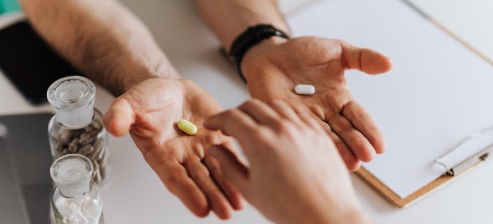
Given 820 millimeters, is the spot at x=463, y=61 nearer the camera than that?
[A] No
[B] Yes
A
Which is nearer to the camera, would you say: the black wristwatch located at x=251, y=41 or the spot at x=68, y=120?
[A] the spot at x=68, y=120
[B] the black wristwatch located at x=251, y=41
A
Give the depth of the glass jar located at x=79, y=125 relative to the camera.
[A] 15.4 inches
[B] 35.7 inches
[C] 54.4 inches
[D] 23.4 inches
B
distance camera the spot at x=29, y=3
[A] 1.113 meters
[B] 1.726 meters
A
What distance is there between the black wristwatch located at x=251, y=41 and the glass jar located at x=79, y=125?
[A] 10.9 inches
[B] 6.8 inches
A
